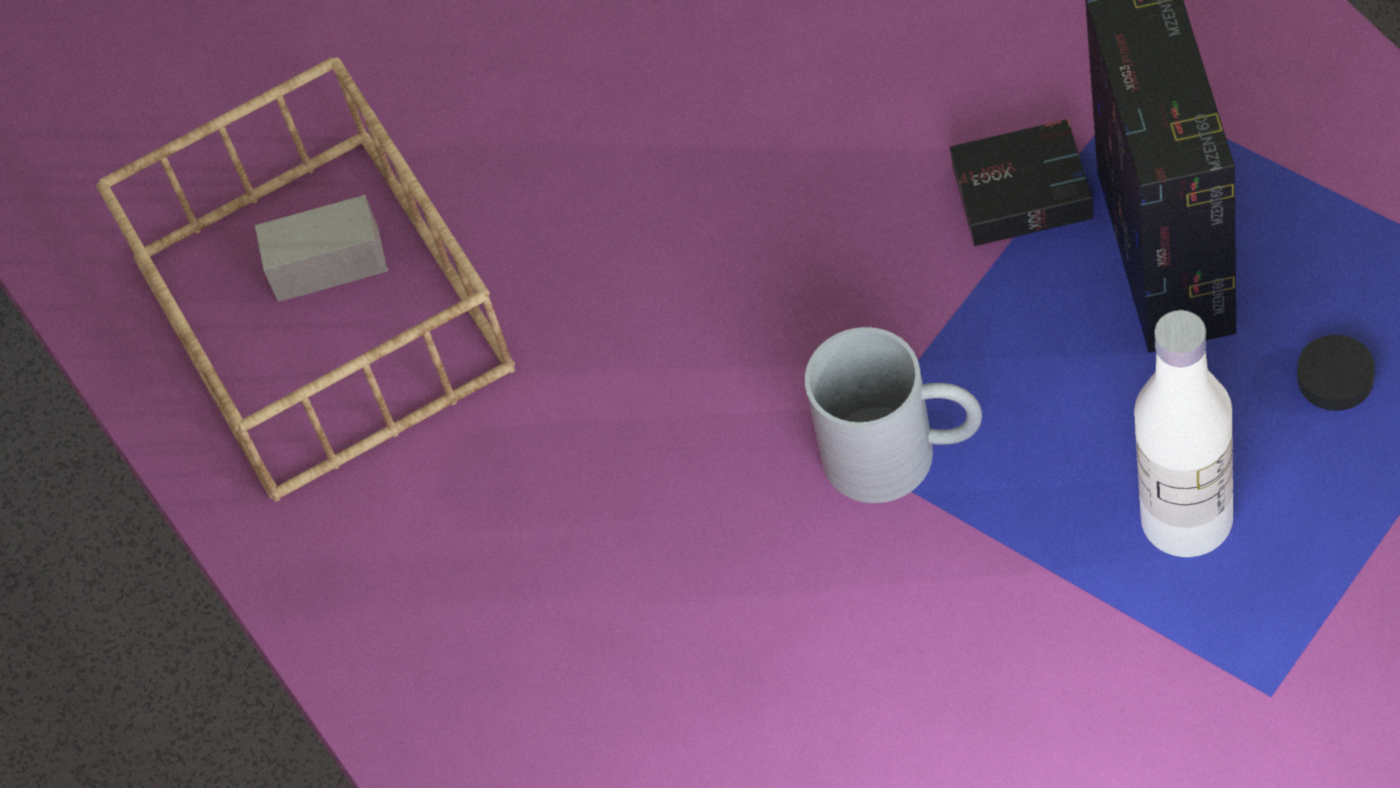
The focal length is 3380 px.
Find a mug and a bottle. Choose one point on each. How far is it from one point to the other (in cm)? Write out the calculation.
Mug: at (872, 391), depth ≈ 227.2 cm
Bottle: at (1184, 444), depth ≈ 208.3 cm
Gap in the image plane ≈ 18.6 cm
Depth gap = 227.2 − 208.3 = 18.9 cm
Total distance = √(gap in the image plane² + depth gap²) = √(18.6² + 18.9²) = 26.5 cm
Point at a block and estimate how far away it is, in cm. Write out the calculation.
Pixel: (321, 248)
Edge pixels: (262, 264), (378, 232)
Apparent size = √((378 − 262)² + (264 − 232)²) = 120 px
Actual size ≈ 8.5 cm
Distance from the camera = focal length × actual size / apparent size = 3380 × 8.5 / 120 = 239.4 cm
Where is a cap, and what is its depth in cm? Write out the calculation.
Pixel: (1335, 372)
Edge pixels: (1297, 372), (1374, 372)
Apparent size = 1374 − 1297 = 77 px
Actual size ≈ 5.0 cm
Distance from the camera = focal length × actual size / apparent size = 3380 × 5.0 / 77 = 219.5 cm
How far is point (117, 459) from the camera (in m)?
3.268
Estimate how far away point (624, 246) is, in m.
2.393
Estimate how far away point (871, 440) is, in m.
2.186
